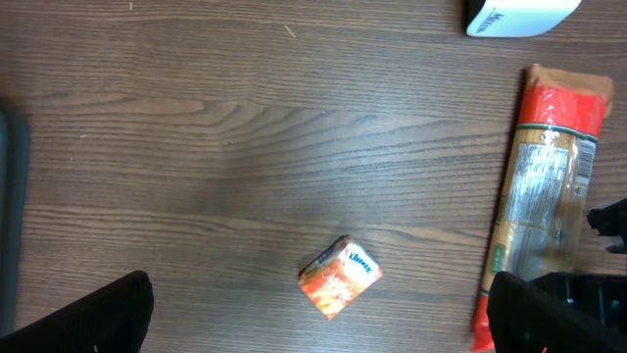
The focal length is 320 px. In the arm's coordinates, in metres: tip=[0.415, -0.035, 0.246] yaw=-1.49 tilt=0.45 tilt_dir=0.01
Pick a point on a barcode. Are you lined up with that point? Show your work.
Barcode: pixel (586, 146)
Spot straight below the gripper: (306, 208)
Error right in the picture ≈ 0.289 m
Error up in the picture ≈ 0.069 m
Picture right, in the arm's axes = (cos(yaw), sin(yaw)) = (cos(-1.49), sin(-1.49)) = (0.081, -0.997)
Picture up, in the arm's axes = (-sin(yaw), cos(yaw)) = (0.997, 0.081)
Move = error right × picture right + error up × picture up = 0.289 × (0.081, -0.997) + 0.069 × (0.997, 0.081) = (0.092, -0.283) m
New position = tip + move = (0.415, -0.035) + (0.092, -0.283) = (0.507, -0.318) m
Length of the move = √(0.092² + (-0.283)²) = 0.298 m
Lined up (within 0.02 m)? 0.298 ≥ 0.02, so no
